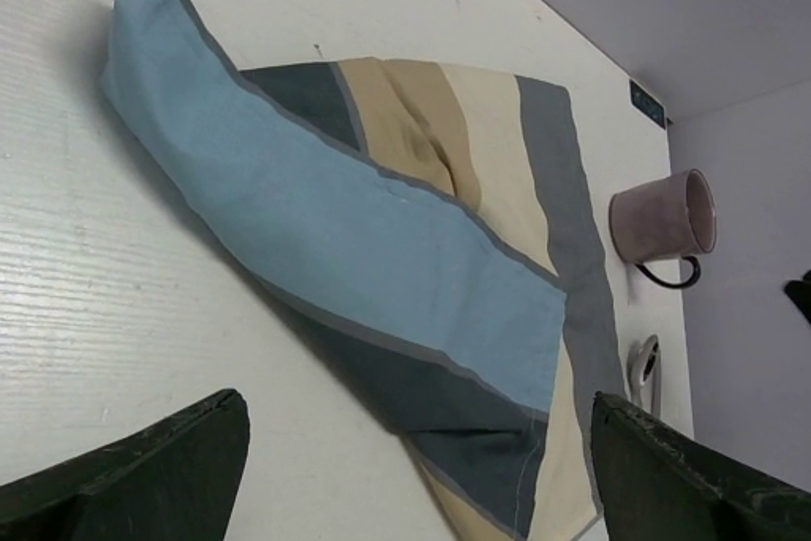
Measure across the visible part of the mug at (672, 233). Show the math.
Actual span ≈ 10.5 cm
Opposite edges: (617, 250), (715, 220)
Span in the image = sqrt((715 - 617)^2 + (250 - 220)^2) = 102 px
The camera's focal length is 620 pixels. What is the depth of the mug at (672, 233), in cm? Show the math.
Distance = focal length * actual span / span in the image = 620 * 10.5 / 102 = 63.8 cm
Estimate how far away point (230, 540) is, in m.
0.310
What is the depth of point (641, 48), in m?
0.701
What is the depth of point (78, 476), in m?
0.091
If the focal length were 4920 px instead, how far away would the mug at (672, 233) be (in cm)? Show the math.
Distance = focal length * actual span / span in the image = 4920 * 10.5 / 102 = 506.5 cm
